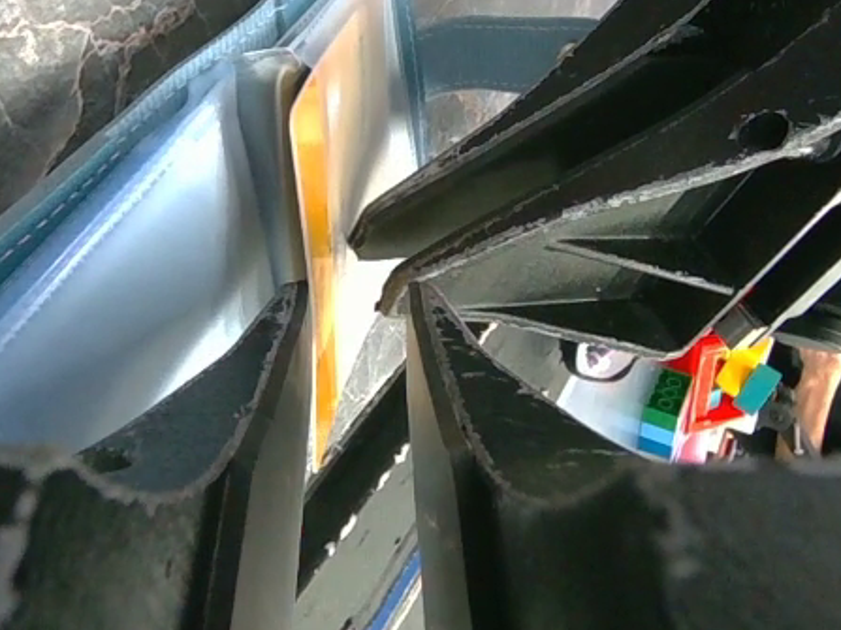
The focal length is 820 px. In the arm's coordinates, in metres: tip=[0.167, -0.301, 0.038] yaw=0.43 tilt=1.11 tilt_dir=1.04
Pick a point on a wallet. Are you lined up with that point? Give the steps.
Wallet: pixel (68, 294)
Going straight down, the gripper lands at: (278, 280)
Gap right in the picture ≈ -0.047 m
Gap up in the picture ≈ 0.016 m
Picture right, in the arm's axes = (cos(yaw), sin(yaw)) = (cos(0.43), sin(0.43)) = (0.909, 0.417)
Picture up, in the arm's axes = (-sin(yaw), cos(yaw)) = (-0.417, 0.909)
Move = gap right × picture right + gap up × picture up = -0.047 × (0.909, 0.417) + 0.016 × (-0.417, 0.909) = (-0.049, -0.005) m
Goal = tip + move = (0.167, -0.301) + (-0.049, -0.005) = (0.118, -0.306) m
Distance to move = √((-0.049)² + (-0.005)²) = 0.049 m
Lined up (within 0.02 m)? 0.049 ≥ 0.02, so no
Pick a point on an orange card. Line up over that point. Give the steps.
Orange card: pixel (318, 181)
Going straight down, the gripper lands at: (278, 280)
Gap right in the picture ≈ 0.007 m
Gap up in the picture ≈ 0.019 m
Picture right, in the arm's axes = (cos(yaw), sin(yaw)) = (cos(0.43), sin(0.43)) = (0.909, 0.417)
Picture up, in the arm's axes = (-sin(yaw), cos(yaw)) = (-0.417, 0.909)
Move = gap right × picture right + gap up × picture up = 0.007 × (0.909, 0.417) + 0.019 × (-0.417, 0.909) = (-0.002, 0.020) m
Goal = tip + move = (0.167, -0.301) + (-0.002, 0.020) = (0.165, -0.281) m
Distance to move = √((-0.002)² + 0.020²) = 0.02010 m
Lined up before the move (within 0.02 m)? 0.02010 ≥ 0.02, so no
